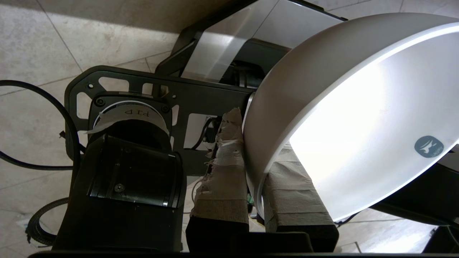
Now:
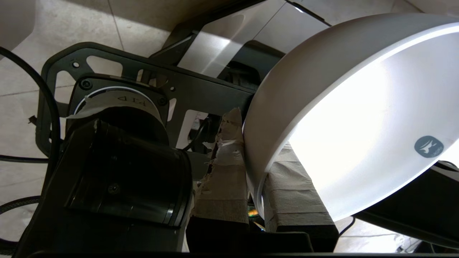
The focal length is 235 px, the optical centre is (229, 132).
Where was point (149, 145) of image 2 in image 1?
moved
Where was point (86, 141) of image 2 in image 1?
moved
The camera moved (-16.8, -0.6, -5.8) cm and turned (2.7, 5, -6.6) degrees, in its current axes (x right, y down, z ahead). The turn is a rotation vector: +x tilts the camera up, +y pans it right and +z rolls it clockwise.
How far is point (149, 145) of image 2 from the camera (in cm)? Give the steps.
Same point in image 1: it moved, so can't triangulate
Depth by eye ≈ 16.3 cm
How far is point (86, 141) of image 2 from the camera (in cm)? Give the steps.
Same point in image 1: it moved, so can't triangulate
Depth by eye ≈ 14.0 cm
